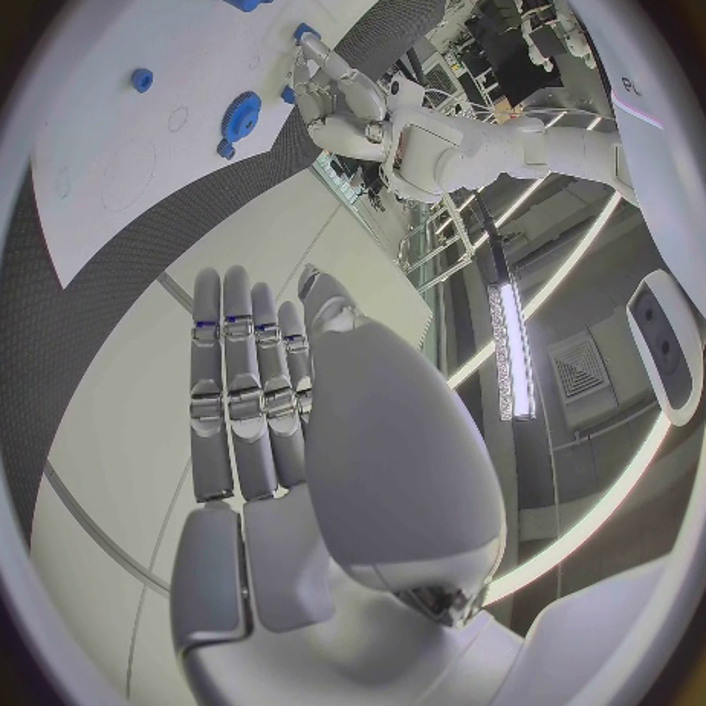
From the look of it, the spot at <275, 249> is 1.136m from the camera.
Along the camera's viewing axis, the spot at <211, 190> is 0.239m out.
Between the spot at <168, 425> and the spot at <207, 185>, the one that comes first in depth is the spot at <207, 185>.
Seen from the camera, the spot at <503, 442> lies at a depth of 2.037m.
Between the spot at <497, 335> and the spot at <213, 147>, the one closer to the camera is the spot at <213, 147>.
As the crow flies, the spot at <503, 442> to the spot at <211, 190> is 2.922m.
The straight-line distance between the spot at <213, 147> and the spot at <207, 185> is 0.066m.
